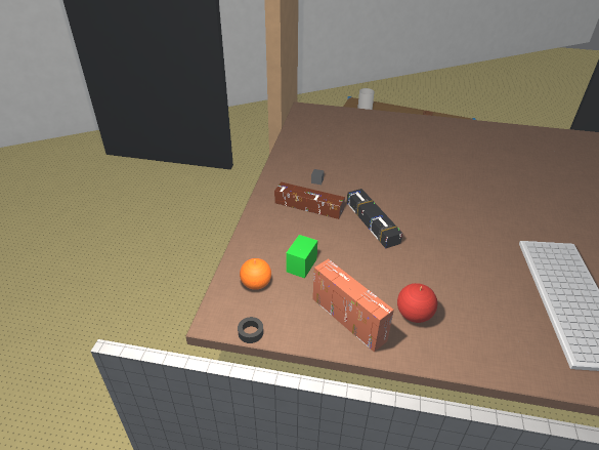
Give the depth of the block seen at [301, 256] relative to the camera.

106.1cm

Please report the distance between the lens and the keyboard seen at [578, 310].

101.0cm

please estimate depth for pixel [237, 198]

285.4cm

Report the depth value at the box seen at [374, 218].

120.4cm

40cm — is pixel [350, 366] closer than that to the camera? (Y/N)

N

